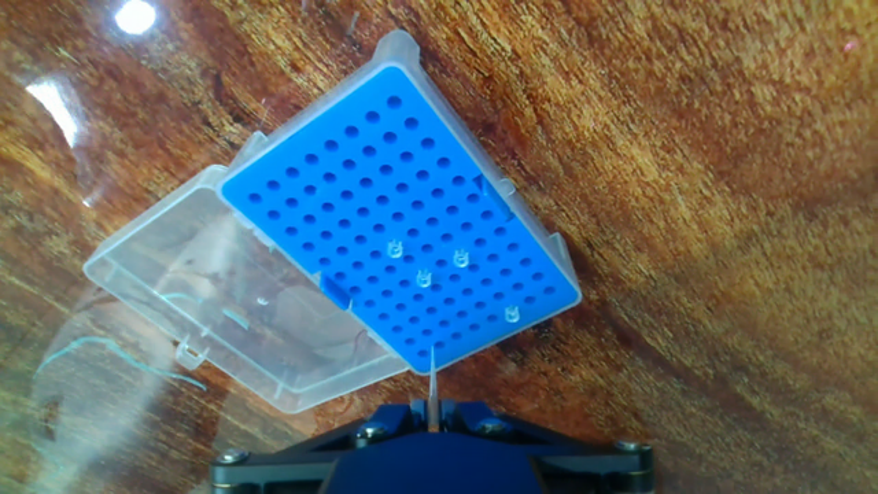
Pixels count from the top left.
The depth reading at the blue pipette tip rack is 8.6 inches.
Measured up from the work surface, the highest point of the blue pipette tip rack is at 1.4 inches.
